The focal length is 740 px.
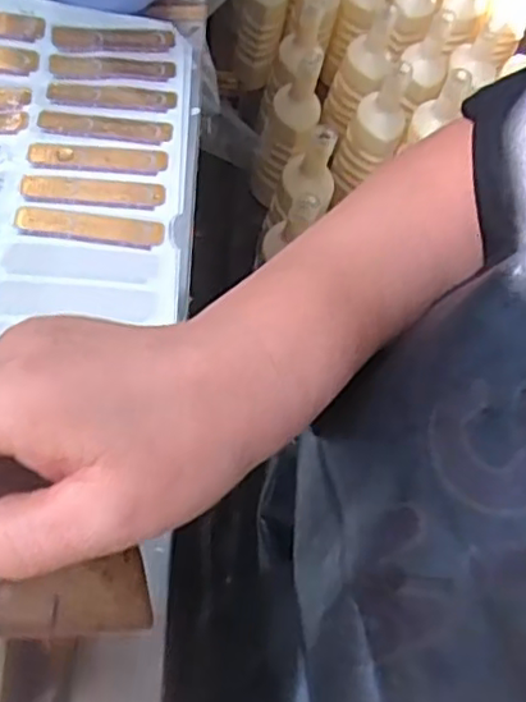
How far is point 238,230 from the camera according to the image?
113.6cm

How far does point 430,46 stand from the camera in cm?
113.9

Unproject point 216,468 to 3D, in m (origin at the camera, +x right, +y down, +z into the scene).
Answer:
(-0.015, 0.035, 0.230)

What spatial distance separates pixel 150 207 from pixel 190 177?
1.61 inches

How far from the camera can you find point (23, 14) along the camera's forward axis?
0.511m

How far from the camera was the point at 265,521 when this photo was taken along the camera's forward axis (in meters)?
0.344

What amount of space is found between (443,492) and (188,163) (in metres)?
0.333

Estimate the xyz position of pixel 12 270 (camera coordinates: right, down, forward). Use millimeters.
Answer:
(-149, -48, 422)

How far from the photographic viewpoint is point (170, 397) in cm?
22.4

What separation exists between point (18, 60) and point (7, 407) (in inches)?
15.20

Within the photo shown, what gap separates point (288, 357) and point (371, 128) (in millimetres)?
883

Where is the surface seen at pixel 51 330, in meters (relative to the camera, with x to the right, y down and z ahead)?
(-0.070, -0.007, 0.236)

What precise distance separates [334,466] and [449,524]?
6.0cm

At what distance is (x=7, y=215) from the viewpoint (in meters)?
0.443

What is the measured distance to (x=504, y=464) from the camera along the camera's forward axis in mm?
217

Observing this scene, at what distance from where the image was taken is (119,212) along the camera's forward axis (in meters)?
0.459

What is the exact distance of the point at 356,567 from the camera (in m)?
0.247

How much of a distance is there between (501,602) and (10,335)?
0.514ft
